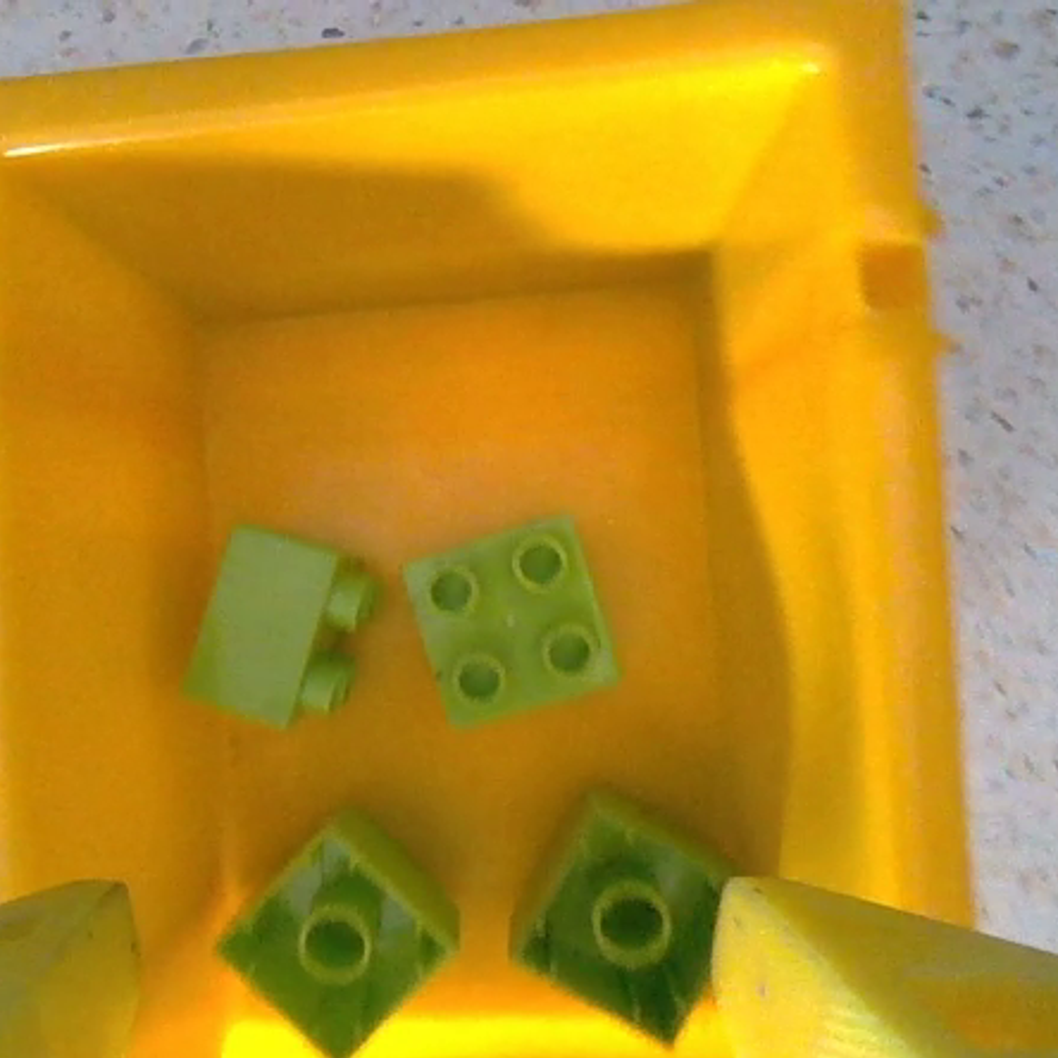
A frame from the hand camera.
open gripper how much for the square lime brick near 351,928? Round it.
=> 3 centimetres
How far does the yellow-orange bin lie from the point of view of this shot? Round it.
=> 18 centimetres
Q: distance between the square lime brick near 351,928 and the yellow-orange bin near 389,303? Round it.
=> 12 centimetres
